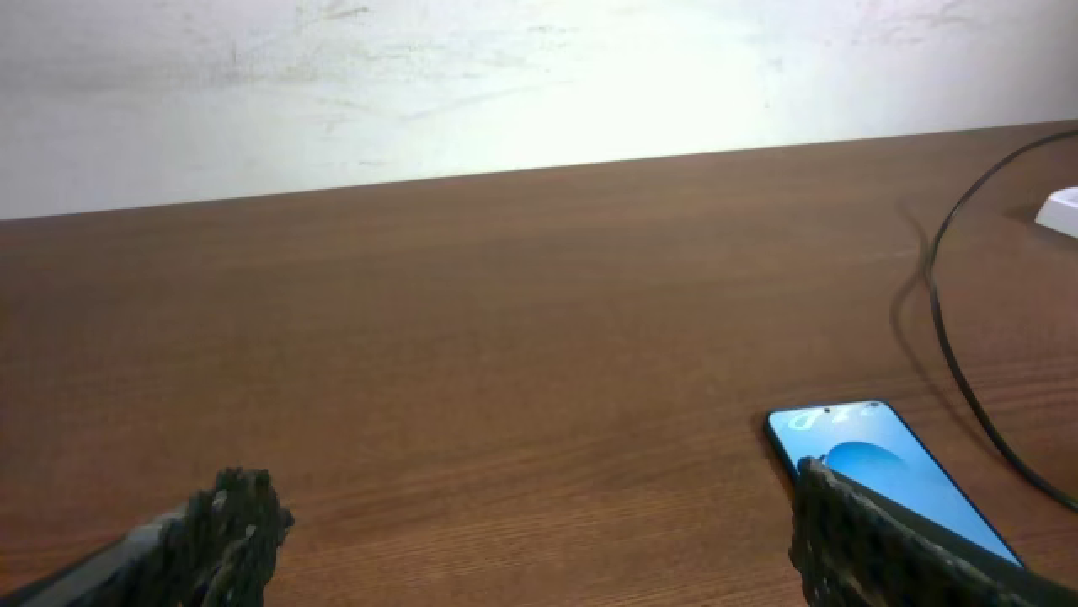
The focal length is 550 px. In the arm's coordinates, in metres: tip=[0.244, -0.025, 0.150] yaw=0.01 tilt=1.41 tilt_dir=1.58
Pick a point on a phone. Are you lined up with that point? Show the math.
Phone: pixel (854, 435)
Where the gripper would land, going straight down: below the image
Error right in the image ≈ 0.169 m
Error up in the image ≈ 0.141 m
Image right, in the arm's axes = (cos(yaw), sin(yaw)) = (cos(0.01), sin(0.01)) = (1.000, 0.010)
Image up, in the arm's axes = (-sin(yaw), cos(yaw)) = (-0.010, 1.000)
Move = error right * image right + error up * image up = 0.169 * (1.000, 0.010) + 0.141 * (-0.010, 1.000) = (0.168, 0.143) m
New position = tip + move = (0.244, -0.025) + (0.168, 0.143) = (0.412, 0.118) m
Distance to move = sqrt(0.168^2 + 0.143^2) = 0.221 m
Lined up (within 0.02 m)? 0.221 >= 0.02, so no
